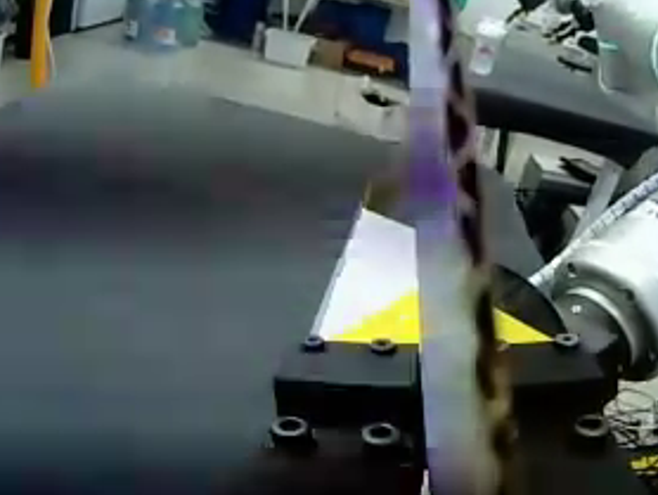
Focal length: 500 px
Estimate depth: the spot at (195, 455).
Roughly 25.7 centimetres
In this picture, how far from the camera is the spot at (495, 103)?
Roughly 122.1 centimetres
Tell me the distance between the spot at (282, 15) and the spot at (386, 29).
Roughly 96.1 centimetres
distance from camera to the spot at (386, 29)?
Roughly 412.5 centimetres
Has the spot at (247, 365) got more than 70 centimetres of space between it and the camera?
Nope
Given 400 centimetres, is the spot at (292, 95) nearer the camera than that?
Yep
